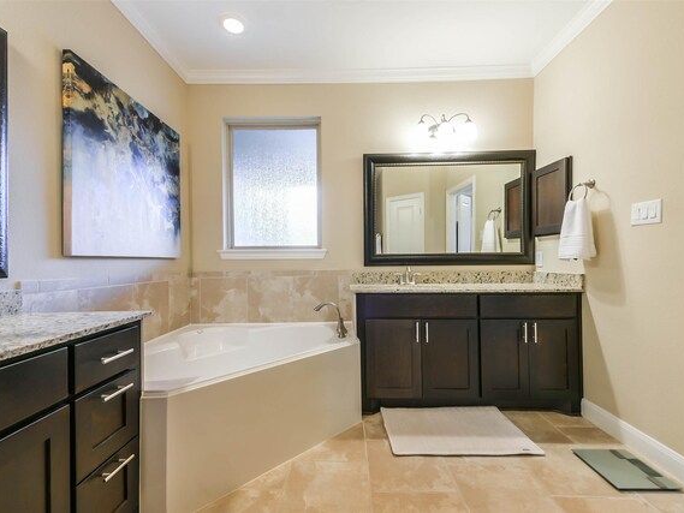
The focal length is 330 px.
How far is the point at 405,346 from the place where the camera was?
2219 mm

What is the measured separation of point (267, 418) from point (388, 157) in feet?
6.74

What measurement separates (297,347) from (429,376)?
0.99 meters

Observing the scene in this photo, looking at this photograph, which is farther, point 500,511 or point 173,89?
point 173,89

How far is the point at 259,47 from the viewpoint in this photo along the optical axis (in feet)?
7.68

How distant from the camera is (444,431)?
6.41 ft

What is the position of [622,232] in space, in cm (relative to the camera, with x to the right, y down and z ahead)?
(155, -13, 182)

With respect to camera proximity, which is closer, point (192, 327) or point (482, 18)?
point (482, 18)

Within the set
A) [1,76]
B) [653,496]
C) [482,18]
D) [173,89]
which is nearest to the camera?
[1,76]

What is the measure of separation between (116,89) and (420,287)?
2140mm

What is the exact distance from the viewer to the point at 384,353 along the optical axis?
2.22 metres

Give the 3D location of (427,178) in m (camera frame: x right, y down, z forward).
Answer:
(0.70, -0.64, 2.70)

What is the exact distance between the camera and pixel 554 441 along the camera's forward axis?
187 centimetres

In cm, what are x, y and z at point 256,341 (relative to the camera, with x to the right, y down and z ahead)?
(-65, 66, 251)

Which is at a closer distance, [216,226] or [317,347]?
[317,347]

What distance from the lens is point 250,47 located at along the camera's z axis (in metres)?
2.34

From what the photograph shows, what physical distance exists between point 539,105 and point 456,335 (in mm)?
1944

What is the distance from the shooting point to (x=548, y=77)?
2.47 meters

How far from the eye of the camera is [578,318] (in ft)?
7.18

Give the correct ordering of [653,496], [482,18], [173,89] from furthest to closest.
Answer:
[173,89]
[482,18]
[653,496]

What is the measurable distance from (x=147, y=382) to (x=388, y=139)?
2327 mm

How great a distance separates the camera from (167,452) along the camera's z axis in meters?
1.34

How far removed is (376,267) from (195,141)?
1813 mm
